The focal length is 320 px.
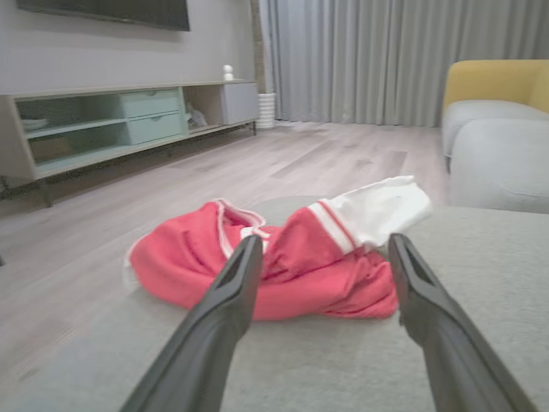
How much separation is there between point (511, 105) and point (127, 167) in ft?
8.469

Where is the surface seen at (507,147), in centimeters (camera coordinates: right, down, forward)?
(66.6, -17.0, 81.9)

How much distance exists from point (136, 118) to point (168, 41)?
92.7cm

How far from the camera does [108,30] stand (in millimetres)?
2134

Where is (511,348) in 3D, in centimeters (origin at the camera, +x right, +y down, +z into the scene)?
(16.7, 10.2, 19.5)

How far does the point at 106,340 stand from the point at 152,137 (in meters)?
1.986

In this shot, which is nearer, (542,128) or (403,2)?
(542,128)

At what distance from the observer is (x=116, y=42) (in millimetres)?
2186

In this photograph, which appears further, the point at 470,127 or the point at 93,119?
the point at 93,119

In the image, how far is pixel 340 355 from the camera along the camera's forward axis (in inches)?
8.59

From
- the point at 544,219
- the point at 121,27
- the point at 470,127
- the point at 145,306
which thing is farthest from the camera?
the point at 121,27

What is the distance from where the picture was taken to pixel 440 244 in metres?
0.330

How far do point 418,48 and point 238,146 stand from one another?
2.178 meters

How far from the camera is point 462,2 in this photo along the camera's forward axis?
2851 millimetres

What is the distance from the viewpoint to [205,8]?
2849 millimetres

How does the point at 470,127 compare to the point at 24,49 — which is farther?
the point at 24,49

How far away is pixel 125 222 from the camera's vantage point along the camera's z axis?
1403 mm

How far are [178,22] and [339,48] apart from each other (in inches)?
70.93

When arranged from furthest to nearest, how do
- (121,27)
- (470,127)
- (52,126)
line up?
(121,27) → (52,126) → (470,127)

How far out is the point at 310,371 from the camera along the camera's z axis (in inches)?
8.33

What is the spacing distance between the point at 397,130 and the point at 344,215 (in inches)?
128.23

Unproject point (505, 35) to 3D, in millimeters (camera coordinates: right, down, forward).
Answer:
(2230, -1675, 2768)

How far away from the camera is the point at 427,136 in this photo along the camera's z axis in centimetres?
279.9
